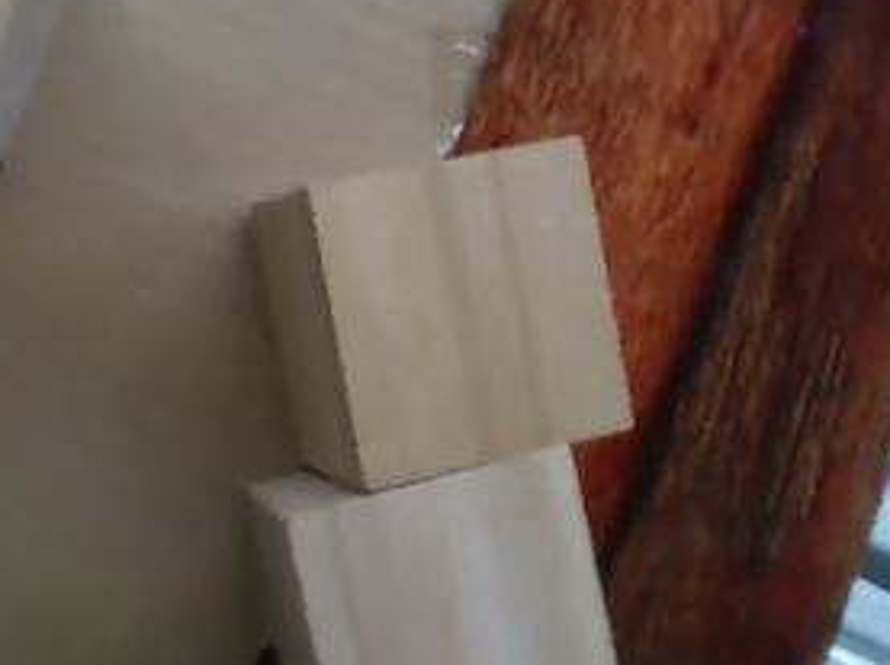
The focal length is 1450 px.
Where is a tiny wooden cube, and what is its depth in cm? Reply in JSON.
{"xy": [432, 261], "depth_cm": 28.1}
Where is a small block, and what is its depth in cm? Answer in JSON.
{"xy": [438, 605], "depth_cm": 28.1}
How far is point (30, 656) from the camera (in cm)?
32.3
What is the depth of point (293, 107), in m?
0.338
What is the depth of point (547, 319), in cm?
28.7
